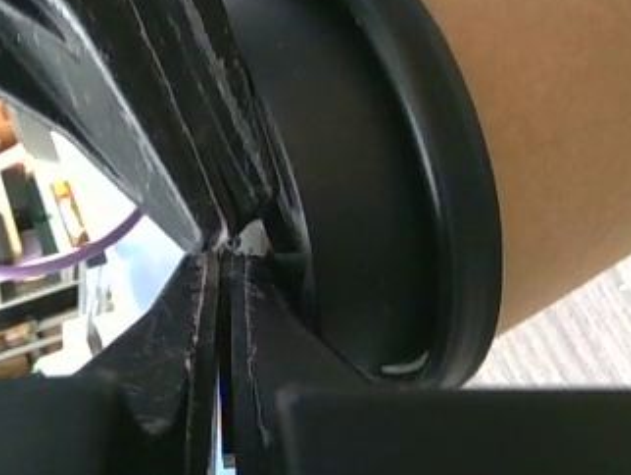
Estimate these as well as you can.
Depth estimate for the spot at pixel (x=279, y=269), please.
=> 12.2 cm
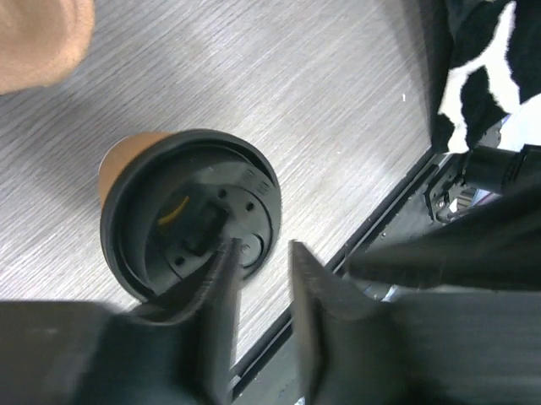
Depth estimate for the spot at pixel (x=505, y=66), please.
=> 31.1 cm
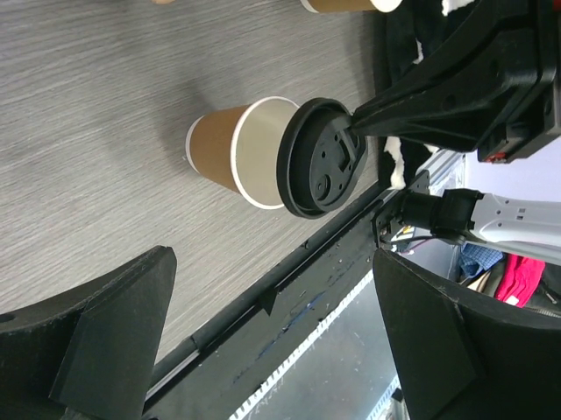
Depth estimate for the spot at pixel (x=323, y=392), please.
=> 58.2 cm
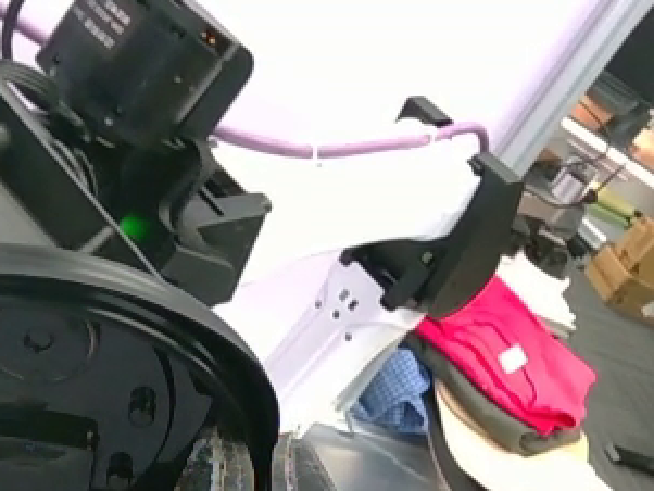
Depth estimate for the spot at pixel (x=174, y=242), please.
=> 35.2 cm
